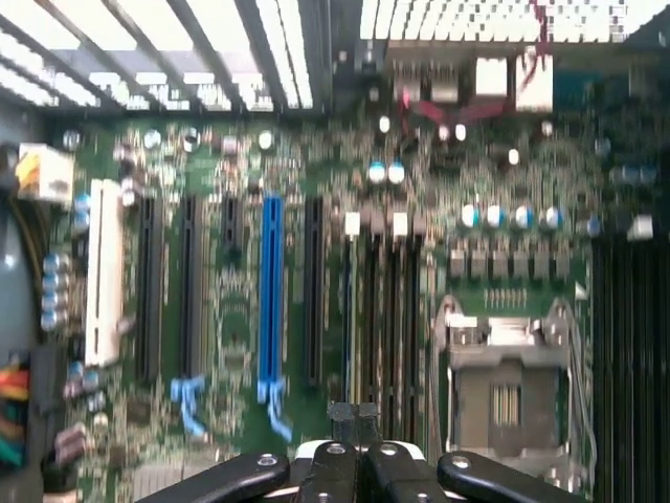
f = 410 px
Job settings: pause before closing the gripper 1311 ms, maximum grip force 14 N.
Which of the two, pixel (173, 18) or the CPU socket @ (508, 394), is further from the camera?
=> The CPU socket @ (508, 394)
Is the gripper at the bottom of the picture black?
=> Yes, the gripper is mostly black.
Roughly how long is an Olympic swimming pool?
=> An Olympic swimming pool is 50 metres long.
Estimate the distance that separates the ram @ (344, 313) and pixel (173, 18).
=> 14.1 cm
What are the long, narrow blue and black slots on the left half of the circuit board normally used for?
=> Plugging in expansion cards
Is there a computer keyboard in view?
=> No, there is no keyboard in view.
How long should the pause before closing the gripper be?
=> 1311 ms
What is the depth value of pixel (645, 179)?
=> 20.2 cm
